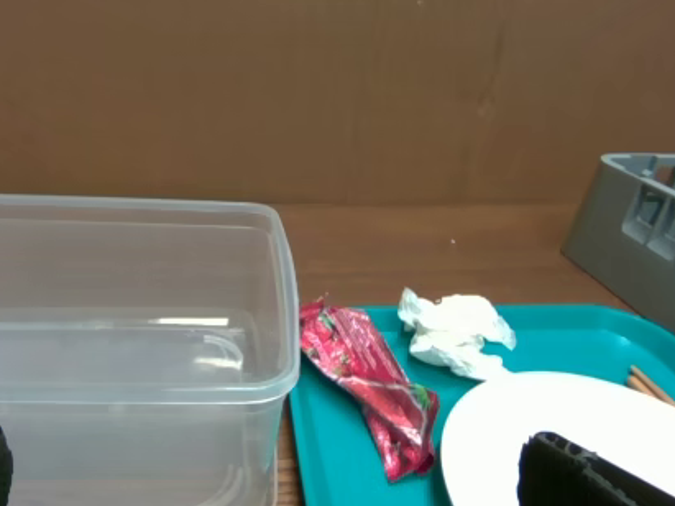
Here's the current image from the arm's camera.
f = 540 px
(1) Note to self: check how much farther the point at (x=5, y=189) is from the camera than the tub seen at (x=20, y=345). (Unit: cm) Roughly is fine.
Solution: 20
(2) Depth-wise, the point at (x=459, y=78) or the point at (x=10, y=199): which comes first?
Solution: point at (x=10, y=199)
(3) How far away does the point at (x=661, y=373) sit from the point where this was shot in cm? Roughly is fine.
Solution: 42
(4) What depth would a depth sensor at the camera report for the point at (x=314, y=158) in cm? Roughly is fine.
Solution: 61
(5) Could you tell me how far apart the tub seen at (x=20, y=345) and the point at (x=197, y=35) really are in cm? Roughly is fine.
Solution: 34
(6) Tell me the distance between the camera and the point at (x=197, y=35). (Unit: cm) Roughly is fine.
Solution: 52
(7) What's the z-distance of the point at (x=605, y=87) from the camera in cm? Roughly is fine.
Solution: 66
